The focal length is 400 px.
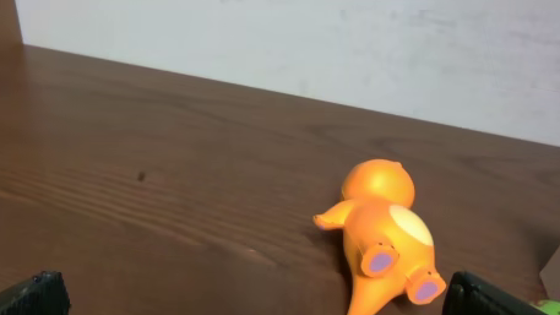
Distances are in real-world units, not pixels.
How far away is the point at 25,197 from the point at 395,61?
0.495 meters

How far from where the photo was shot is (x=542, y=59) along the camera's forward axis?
55.2 centimetres

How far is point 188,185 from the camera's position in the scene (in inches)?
15.81

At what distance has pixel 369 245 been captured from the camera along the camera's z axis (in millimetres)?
276

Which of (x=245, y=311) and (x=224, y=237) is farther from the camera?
(x=224, y=237)

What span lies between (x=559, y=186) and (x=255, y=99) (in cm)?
40.7

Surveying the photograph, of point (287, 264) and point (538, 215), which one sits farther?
point (538, 215)

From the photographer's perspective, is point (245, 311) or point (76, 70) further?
point (76, 70)

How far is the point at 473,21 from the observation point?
21.29 inches

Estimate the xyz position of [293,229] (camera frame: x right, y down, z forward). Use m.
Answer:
(0.011, 0.066, 0.370)

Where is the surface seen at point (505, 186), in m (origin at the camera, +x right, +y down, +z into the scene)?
(0.265, 0.035, 0.491)

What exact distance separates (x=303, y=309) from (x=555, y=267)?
0.215 metres

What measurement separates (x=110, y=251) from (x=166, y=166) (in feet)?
0.425

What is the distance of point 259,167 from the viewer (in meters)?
0.449

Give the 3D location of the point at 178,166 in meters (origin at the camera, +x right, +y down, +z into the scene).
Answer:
(-0.112, 0.009, 0.428)

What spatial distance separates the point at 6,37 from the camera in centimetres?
62.8

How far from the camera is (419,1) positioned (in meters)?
0.539

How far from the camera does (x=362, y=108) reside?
2.060ft

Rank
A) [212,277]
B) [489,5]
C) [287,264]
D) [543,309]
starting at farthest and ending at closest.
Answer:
[489,5]
[287,264]
[212,277]
[543,309]

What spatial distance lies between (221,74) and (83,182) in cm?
31.5

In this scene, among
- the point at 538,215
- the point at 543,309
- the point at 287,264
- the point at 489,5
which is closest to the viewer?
the point at 543,309

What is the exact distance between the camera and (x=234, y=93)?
608mm

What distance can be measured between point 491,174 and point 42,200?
50.7 centimetres
